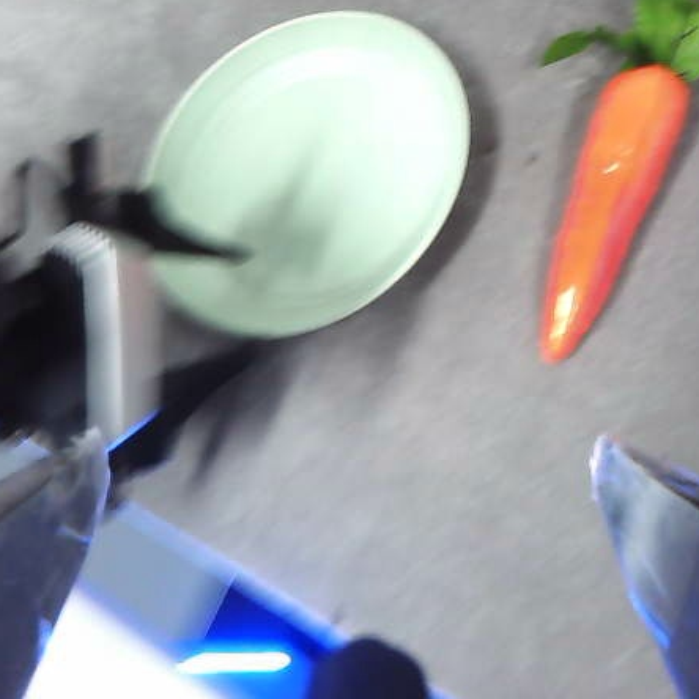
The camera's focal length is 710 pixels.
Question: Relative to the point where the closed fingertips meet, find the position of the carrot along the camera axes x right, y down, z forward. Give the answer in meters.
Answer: (0.126, -0.112, 0.188)

